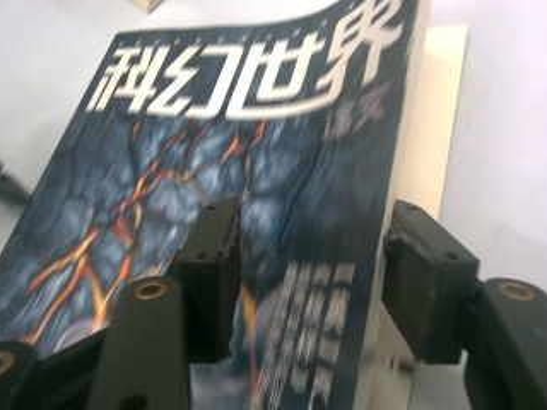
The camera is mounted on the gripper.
the depth at pixel x=250, y=286? Roughly is fine.
around 4 in
the depth at pixel x=135, y=289? Roughly is fine.
around 3 in
the depth at pixel x=14, y=86? Roughly is fine.
around 10 in
the depth at pixel x=255, y=272? Roughly is fine.
around 4 in
the depth at pixel x=339, y=118? Roughly is fine.
around 5 in
the depth at pixel x=537, y=284? Roughly is fine.
around 4 in
If you stretched a string from pixel x=255, y=272 straight to pixel x=537, y=284, how long would it be? Roughly is fine.
around 3 in
For the log: distance between pixel x=14, y=86 and pixel x=339, y=118? Roughly is fine.
around 9 in
